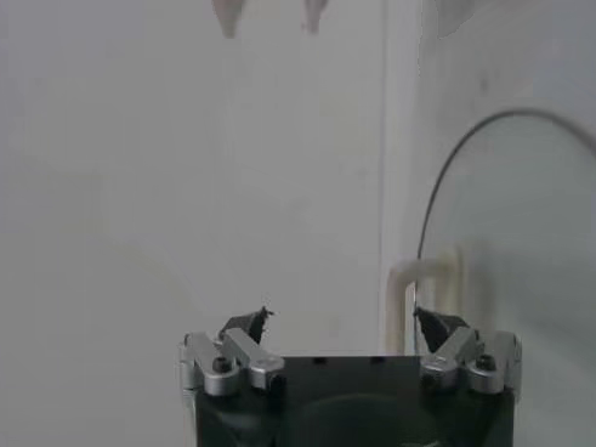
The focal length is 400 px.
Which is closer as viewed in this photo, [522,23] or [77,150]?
[522,23]

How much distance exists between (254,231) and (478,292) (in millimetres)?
363

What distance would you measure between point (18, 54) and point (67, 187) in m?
0.19

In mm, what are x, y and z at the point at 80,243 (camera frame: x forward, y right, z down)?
(568, -300, 28)

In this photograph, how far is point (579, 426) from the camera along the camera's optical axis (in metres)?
0.19

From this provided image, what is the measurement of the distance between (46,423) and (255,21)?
0.64m

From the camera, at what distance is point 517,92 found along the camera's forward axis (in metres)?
0.25

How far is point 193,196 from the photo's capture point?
1.913 ft

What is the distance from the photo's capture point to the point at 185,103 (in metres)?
0.58

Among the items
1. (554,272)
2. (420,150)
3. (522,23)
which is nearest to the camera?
(554,272)

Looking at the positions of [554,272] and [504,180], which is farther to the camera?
[504,180]

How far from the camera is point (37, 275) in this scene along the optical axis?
0.56 m

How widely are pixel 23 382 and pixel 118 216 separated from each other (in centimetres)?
25.5

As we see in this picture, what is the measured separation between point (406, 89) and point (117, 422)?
0.59m

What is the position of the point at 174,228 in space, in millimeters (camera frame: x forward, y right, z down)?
(580, -176, 8)

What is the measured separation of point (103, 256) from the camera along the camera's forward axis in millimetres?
570

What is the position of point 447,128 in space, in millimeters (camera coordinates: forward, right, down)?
(352, 135, -86)

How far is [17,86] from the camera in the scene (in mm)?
562

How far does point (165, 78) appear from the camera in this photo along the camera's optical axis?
22.87 inches

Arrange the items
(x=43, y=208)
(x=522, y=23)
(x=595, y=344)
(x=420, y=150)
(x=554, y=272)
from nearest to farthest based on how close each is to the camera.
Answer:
1. (x=595, y=344)
2. (x=554, y=272)
3. (x=522, y=23)
4. (x=420, y=150)
5. (x=43, y=208)

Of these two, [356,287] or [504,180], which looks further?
[356,287]

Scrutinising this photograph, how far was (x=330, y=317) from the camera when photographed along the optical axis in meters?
0.60

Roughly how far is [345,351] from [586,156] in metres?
0.48
